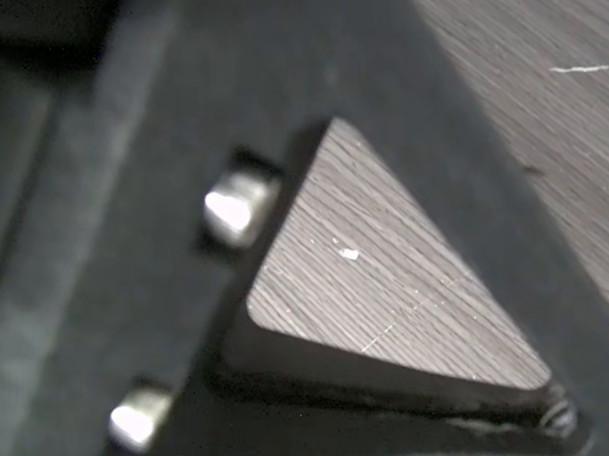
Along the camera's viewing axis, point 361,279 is 23.9 cm out.
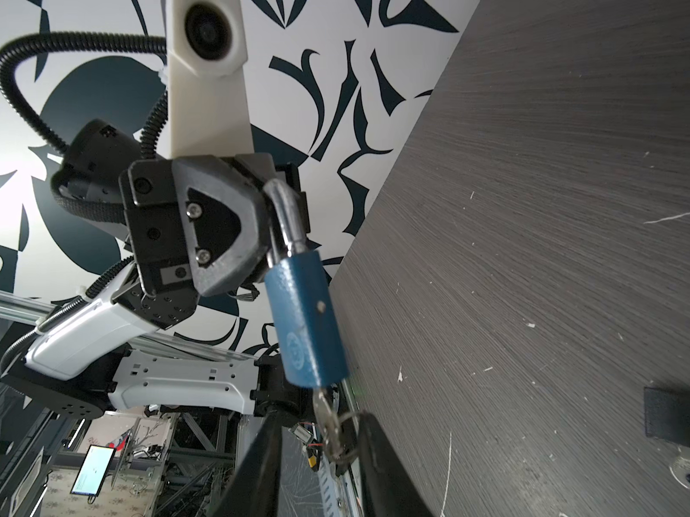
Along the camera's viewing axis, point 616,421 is 21.5 cm out.
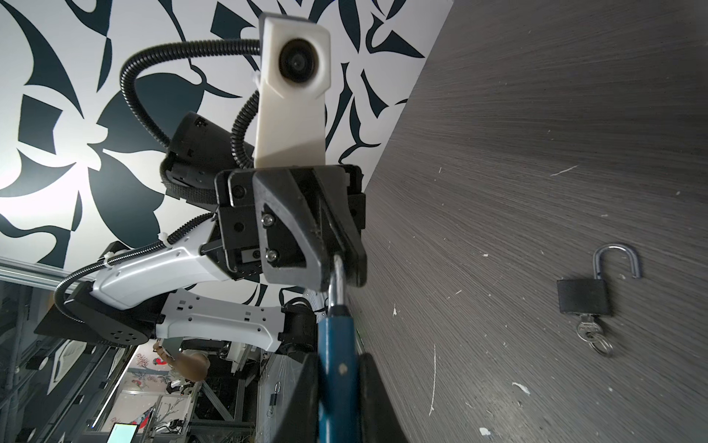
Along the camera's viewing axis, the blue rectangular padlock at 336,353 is 7.9 cm out.
